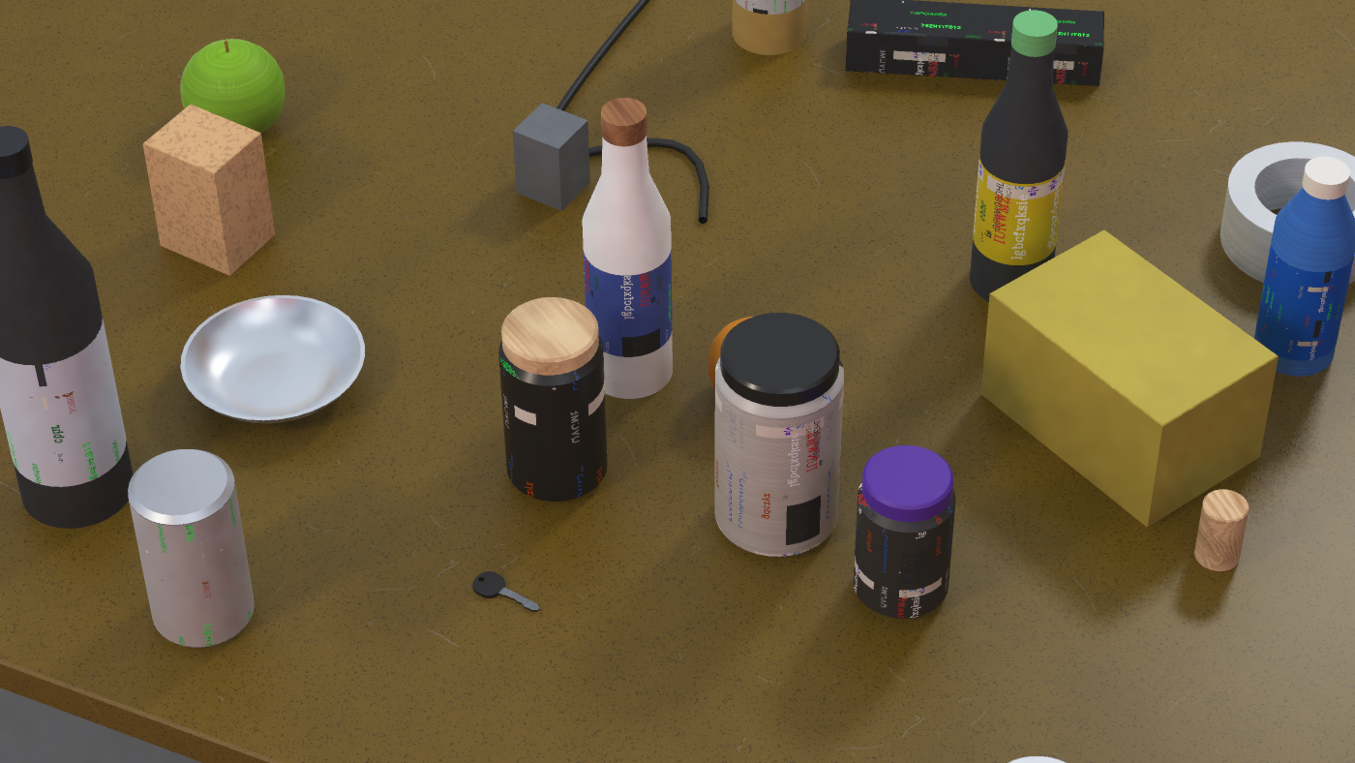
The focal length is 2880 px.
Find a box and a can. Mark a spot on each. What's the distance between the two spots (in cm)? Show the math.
Box: at (1127, 376), depth ≈ 189.0 cm
Can: at (192, 547), depth ≈ 178.2 cm
Gap in the image plane ≈ 60.6 cm
Depth gap = 189.0 - 178.2 = 10.8 cm
Straight-line distance = √(gap in the image plane² + depth gap²) = √(60.6² + 10.8²) = 61.6 cm
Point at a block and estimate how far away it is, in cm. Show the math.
Location: (552, 156)
Edge pixels: (549, 105), (553, 206)
Size in pixels = √((553 - 549)² + (206 - 105)²) = 101 px
Real size ≈ 7.5 cm
Depth = focal length · real size / size in pixels = 2880 · 7.5 / 101 = 213.9 cm
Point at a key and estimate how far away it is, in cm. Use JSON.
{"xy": [497, 588], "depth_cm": 188.2}
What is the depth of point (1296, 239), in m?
1.953
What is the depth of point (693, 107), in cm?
225.5
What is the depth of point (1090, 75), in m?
2.263
